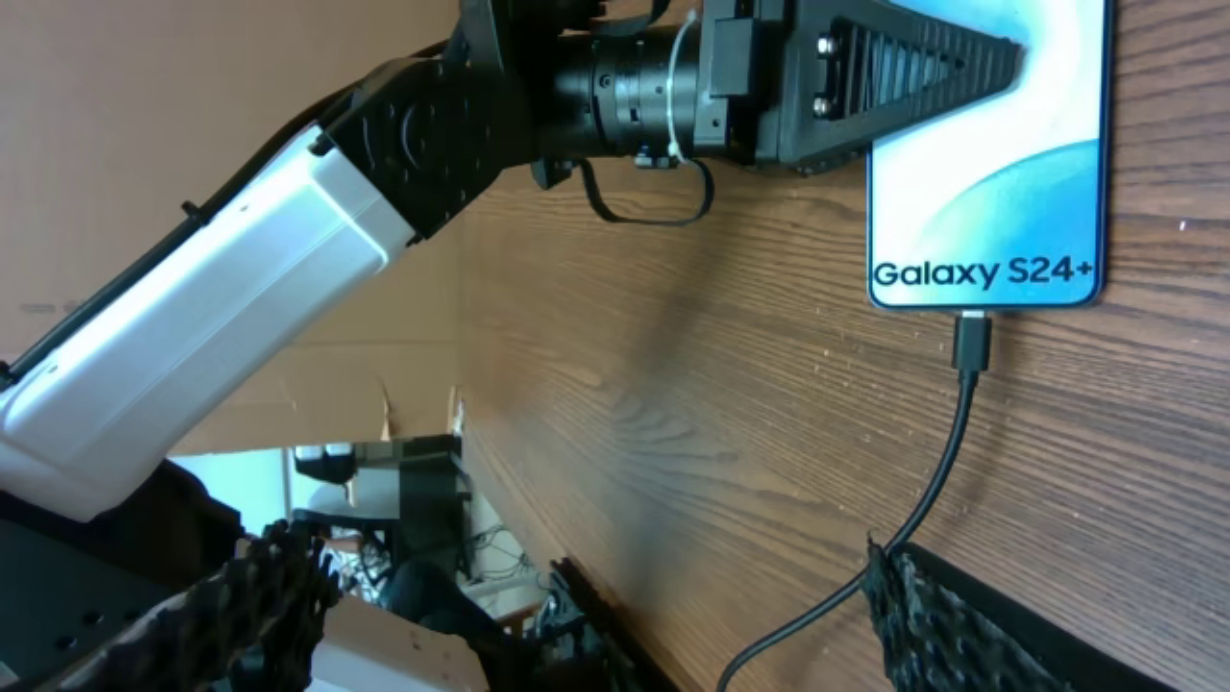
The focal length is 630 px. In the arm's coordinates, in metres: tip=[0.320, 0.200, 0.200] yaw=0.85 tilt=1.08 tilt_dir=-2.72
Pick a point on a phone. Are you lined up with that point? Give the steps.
Phone: at (984, 179)
Going straight down, the gripper lands at: (1176, 434)
Gap right in the picture: about -0.052 m
Gap up in the picture: about 0.088 m
Picture right, in the arm's axes = (cos(yaw), sin(yaw)) = (cos(0.85), sin(0.85)) = (0.660, 0.751)
Picture up, in the arm's axes = (-sin(yaw), cos(yaw)) = (-0.751, 0.660)
Move = gap right * picture right + gap up * picture up = -0.052 * (0.660, 0.751) + 0.088 * (-0.751, 0.660) = (-0.100, 0.019) m
Target = tip + move = (0.320, 0.200) + (-0.100, 0.019) = (0.220, 0.219) m
Distance to move = sqrt((-0.100)^2 + 0.019^2) = 0.102 m
Lined up (within 0.02 m)? 0.102 >= 0.02, so no
